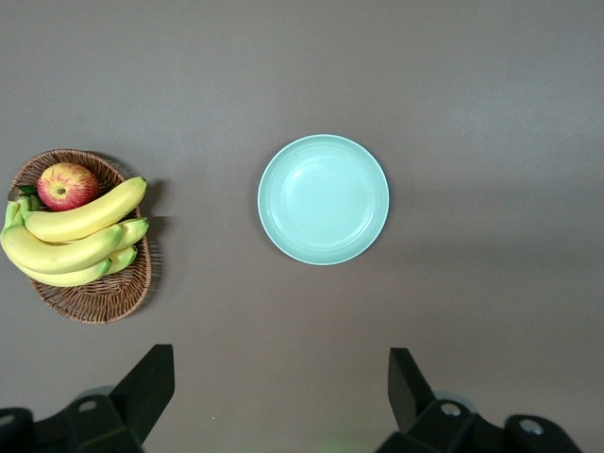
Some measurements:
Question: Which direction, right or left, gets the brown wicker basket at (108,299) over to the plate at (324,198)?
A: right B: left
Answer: A

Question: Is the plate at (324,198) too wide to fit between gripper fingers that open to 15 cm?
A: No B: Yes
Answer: B

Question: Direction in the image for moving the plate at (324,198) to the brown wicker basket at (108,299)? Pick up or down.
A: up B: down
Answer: B

